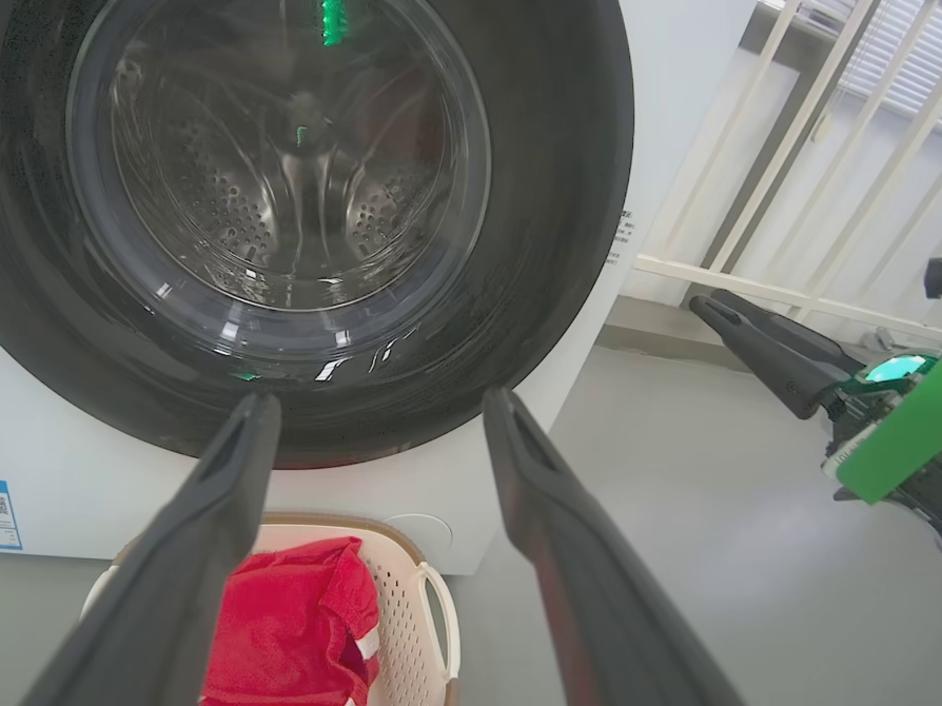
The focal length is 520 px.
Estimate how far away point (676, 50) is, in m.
0.35
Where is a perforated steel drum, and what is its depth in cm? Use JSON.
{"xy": [219, 210], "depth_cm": 41.7}
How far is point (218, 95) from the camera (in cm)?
36.7
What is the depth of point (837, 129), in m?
1.36
